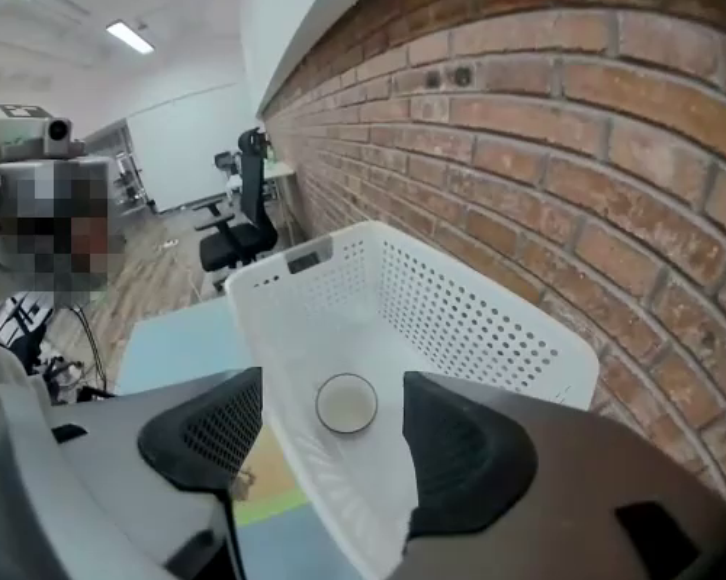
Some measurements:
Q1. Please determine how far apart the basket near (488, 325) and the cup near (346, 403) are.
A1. around 0.25 metres

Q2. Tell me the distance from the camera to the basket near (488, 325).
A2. around 0.26 metres

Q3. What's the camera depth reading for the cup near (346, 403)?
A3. around 0.35 metres

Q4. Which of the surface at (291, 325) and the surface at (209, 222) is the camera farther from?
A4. the surface at (209, 222)

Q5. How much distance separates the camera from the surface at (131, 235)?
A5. around 2.53 metres

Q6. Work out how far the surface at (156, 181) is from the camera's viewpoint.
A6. around 2.54 metres

